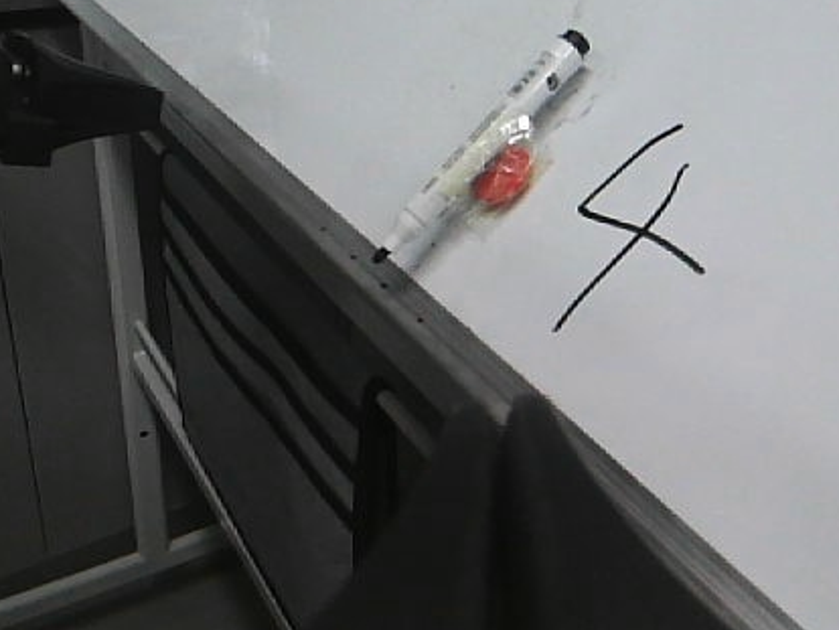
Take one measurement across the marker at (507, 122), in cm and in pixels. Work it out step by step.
Actual size ≈ 12.4 cm
Endpoints: (393, 253), (583, 37)
Apparent size = √((583 − 393)² + (253 − 37)²) = 288 px
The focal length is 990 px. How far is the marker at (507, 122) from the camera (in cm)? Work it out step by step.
Depth = focal length × actual size ÷ apparent size = 990 × 12.4 ÷ 288 = 42.6 cm
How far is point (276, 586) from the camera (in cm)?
79.6
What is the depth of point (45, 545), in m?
1.266
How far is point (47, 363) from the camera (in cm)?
115.5
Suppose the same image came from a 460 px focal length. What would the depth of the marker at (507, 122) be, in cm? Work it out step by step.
Depth = focal length × actual size ÷ apparent size = 460 × 12.4 ÷ 288 = 19.8 cm
